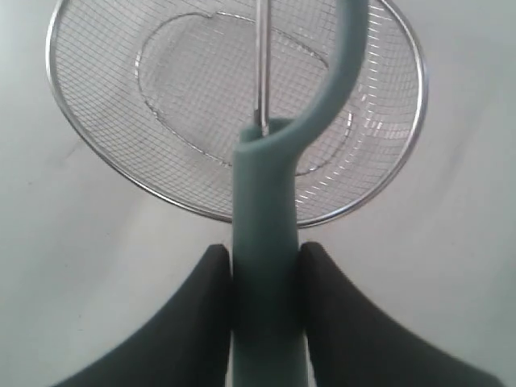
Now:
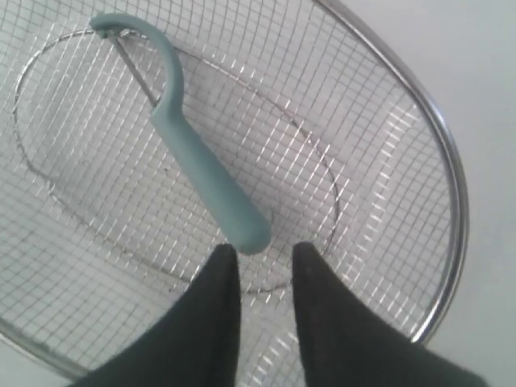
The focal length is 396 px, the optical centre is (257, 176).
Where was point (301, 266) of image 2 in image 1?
on the gripper
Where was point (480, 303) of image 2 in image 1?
[457, 181]
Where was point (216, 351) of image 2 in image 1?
on the gripper
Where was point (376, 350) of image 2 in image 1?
on the gripper
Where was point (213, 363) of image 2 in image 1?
on the gripper
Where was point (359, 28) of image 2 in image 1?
out of view
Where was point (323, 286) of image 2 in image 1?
on the gripper
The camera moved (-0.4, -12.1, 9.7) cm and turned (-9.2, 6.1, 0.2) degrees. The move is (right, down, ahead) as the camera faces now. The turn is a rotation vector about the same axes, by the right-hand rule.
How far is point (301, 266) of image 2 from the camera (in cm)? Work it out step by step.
Same point in image 1: it moves with the camera, so can't triangulate
Estimated depth ≈ 9.8 cm
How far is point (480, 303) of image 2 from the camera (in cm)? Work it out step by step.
Same point in image 1: (457, 181)
Lens distortion: small
Corrected for the turn = (457, 181) rotated by (9.2, -6.1, -0.2) degrees = (408, 118)
Parallax in y = 118 − 303 = -185 px
Pixels from centre = 118 − 176 = -58 px
Depth = (focal length × move down − pixels from centre × move ahead) / parallax = (396 × (-12.1) − (-58) × 9.7) / (-185) = (-4791.6 − (-562.6)) / (-185) = -4229 / (-185) = 22.9 cm
